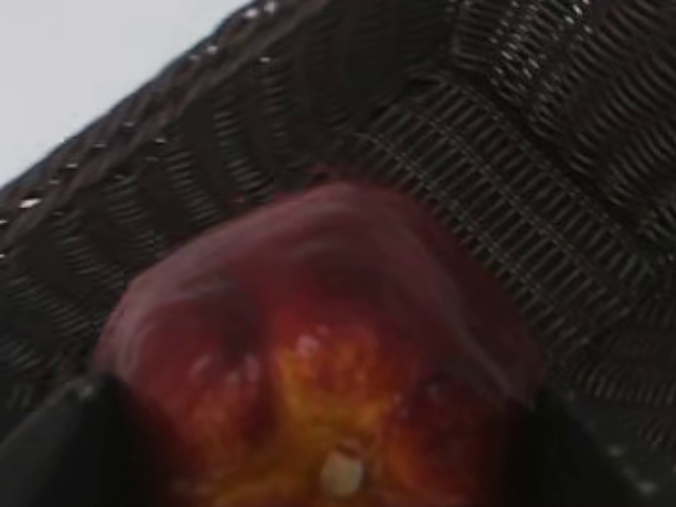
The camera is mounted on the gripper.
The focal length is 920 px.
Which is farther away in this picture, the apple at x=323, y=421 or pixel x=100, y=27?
pixel x=100, y=27
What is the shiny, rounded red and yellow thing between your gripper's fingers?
A piece of fruit
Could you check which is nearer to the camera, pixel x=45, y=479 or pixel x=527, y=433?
pixel x=45, y=479
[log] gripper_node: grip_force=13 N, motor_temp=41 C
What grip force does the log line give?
13 N
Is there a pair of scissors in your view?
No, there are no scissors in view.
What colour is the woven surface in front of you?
The woven surface is dark brown.
